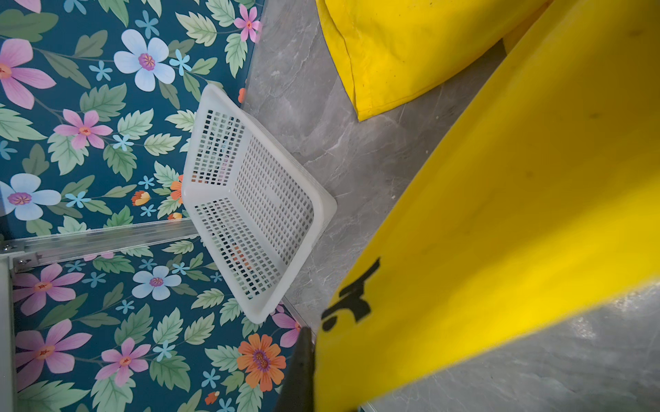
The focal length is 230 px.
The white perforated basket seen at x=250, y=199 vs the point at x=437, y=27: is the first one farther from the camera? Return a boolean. true
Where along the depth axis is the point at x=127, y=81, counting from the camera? Roughly 41 cm.
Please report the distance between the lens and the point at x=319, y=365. I'd say 7 cm.
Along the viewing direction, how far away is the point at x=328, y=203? The point at x=328, y=203 sits about 36 cm away.
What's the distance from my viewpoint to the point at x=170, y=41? 42 cm.
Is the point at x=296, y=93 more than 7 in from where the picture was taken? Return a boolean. true
